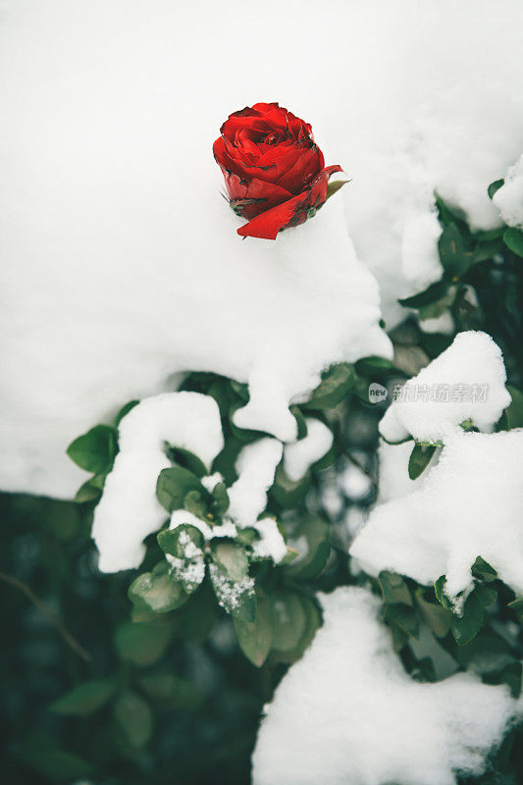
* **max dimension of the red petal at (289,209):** 2 in
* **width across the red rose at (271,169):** 2 in
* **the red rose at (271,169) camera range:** 12 in
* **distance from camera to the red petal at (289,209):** 12 in
